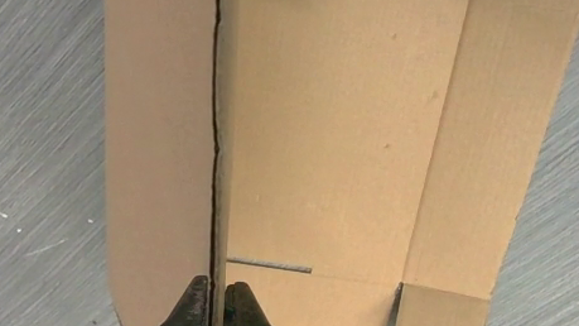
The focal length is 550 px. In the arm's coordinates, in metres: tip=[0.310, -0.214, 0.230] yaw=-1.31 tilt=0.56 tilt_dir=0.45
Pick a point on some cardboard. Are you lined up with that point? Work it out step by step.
Cardboard: pixel (365, 91)
Spot straight below the gripper: (260, 146)
Offset right in the picture ≈ 0.063 m
Offset up in the picture ≈ 0.035 m
Picture right, in the arm's axes = (cos(yaw), sin(yaw)) = (cos(-1.31), sin(-1.31)) = (0.258, -0.966)
Picture up, in the arm's axes = (-sin(yaw), cos(yaw)) = (0.966, 0.258)
Move = offset right × picture right + offset up × picture up = 0.063 × (0.258, -0.966) + 0.035 × (0.966, 0.258) = (0.050, -0.052) m
New position = tip + move = (0.310, -0.214) + (0.050, -0.052) = (0.360, -0.266) m
Distance to move = √(0.050² + (-0.052)²) = 0.072 m
Lined up (within 0.02 m)? 0.072 ≥ 0.02, so no
